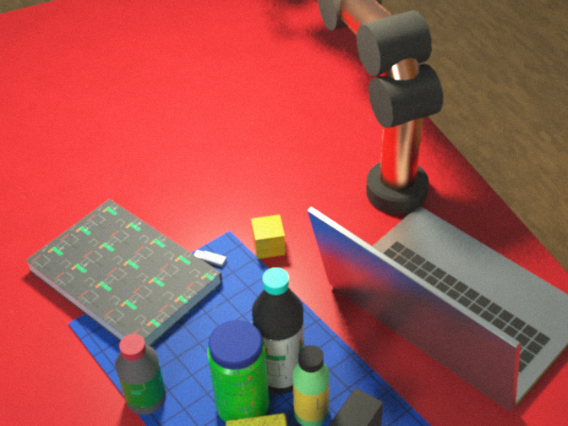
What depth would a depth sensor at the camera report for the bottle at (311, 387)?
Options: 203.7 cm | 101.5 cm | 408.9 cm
101.5 cm
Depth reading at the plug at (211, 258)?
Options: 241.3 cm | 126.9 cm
126.9 cm
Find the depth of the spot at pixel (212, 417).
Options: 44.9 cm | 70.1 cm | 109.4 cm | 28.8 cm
109.4 cm
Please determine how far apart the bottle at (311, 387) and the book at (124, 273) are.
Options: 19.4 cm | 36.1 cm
36.1 cm
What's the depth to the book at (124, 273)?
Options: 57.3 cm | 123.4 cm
123.4 cm
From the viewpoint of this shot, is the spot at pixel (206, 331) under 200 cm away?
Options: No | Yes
Yes
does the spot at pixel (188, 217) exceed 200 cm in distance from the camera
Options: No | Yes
No
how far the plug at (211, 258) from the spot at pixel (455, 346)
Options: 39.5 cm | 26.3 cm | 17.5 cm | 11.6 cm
39.5 cm
